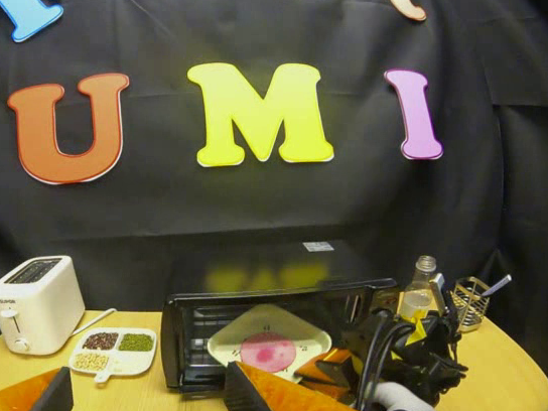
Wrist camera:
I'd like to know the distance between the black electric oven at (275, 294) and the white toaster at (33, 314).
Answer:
The white toaster at (33, 314) lies at a distance from the black electric oven at (275, 294) of about 35.4 centimeters.
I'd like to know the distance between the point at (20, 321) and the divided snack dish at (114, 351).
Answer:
The divided snack dish at (114, 351) lies at a distance from the point at (20, 321) of about 16.2 centimeters.
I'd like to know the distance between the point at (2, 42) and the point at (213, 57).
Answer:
The point at (213, 57) lies at a distance from the point at (2, 42) of about 51.6 centimeters.
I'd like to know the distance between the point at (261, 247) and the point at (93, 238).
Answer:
The point at (93, 238) lies at a distance from the point at (261, 247) of about 35.6 centimeters.
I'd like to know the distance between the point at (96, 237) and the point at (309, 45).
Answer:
The point at (309, 45) lies at a distance from the point at (96, 237) of about 71.9 centimeters.
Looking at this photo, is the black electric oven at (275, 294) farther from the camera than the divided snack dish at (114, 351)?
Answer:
no
